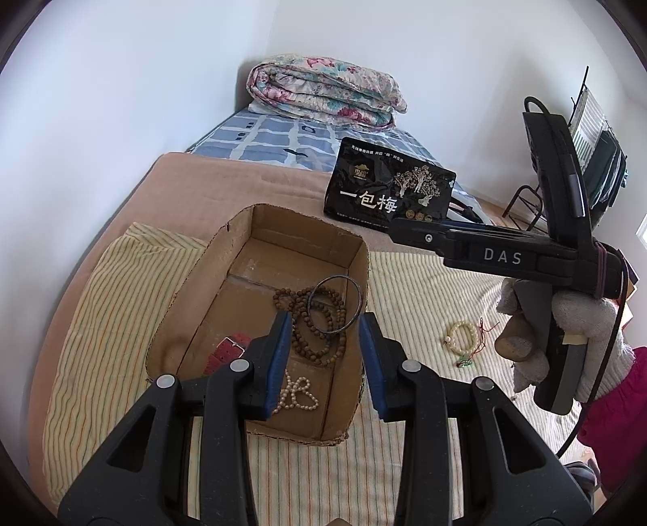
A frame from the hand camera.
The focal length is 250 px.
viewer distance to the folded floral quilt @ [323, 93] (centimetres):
95
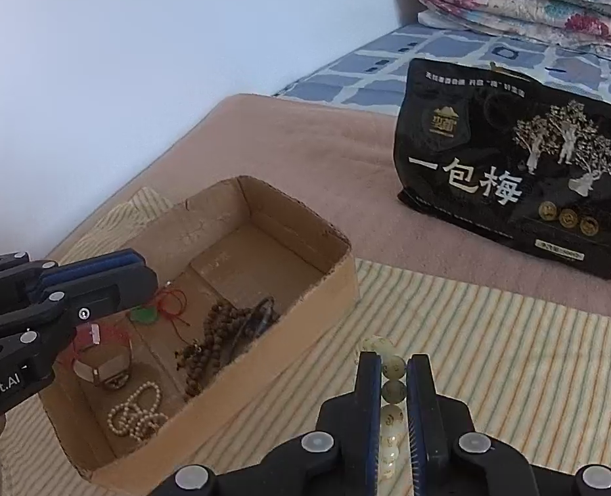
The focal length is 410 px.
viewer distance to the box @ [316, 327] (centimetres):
30
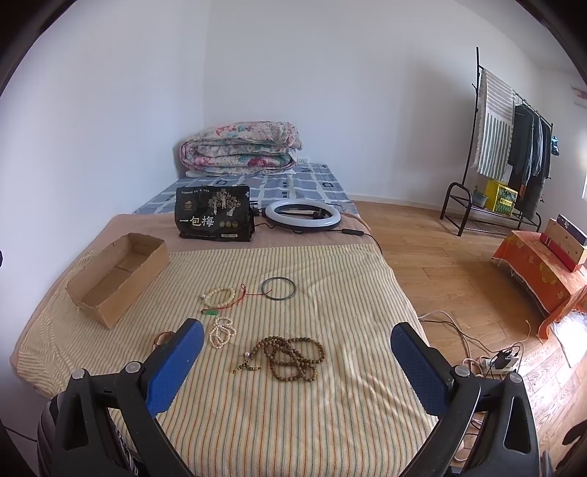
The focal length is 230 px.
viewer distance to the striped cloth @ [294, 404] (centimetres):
26
